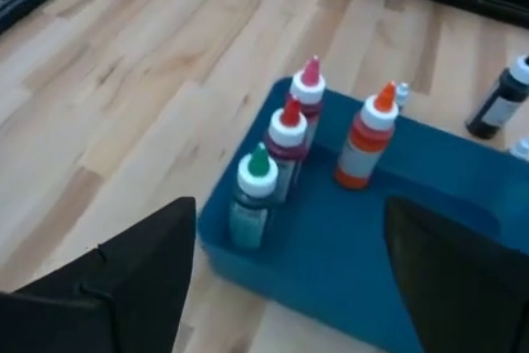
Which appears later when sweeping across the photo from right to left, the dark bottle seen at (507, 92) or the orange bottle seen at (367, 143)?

the orange bottle

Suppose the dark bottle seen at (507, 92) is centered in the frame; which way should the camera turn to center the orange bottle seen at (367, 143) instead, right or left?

left

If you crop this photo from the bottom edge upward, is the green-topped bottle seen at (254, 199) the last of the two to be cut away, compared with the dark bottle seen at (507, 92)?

no

